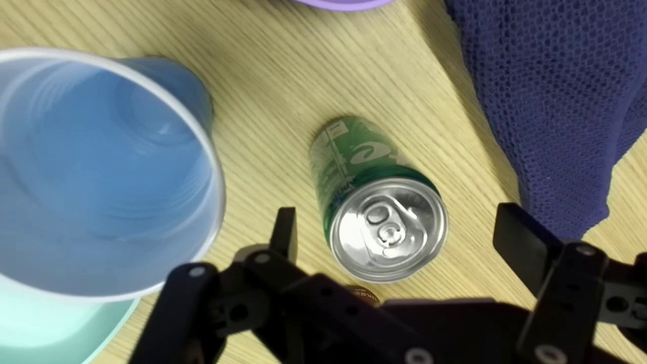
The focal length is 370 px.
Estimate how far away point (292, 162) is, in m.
0.26
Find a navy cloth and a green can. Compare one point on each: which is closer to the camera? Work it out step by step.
Navy cloth: pixel (556, 51), depth ~ 21.3 cm
Green can: pixel (382, 209), depth ~ 15.8 cm
Compare the depths: 15.8 < 21.3
Closer to the camera: green can
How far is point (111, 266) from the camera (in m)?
0.14
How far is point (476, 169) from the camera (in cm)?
28.0
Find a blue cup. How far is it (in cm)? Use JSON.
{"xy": [113, 182], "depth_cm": 16.9}
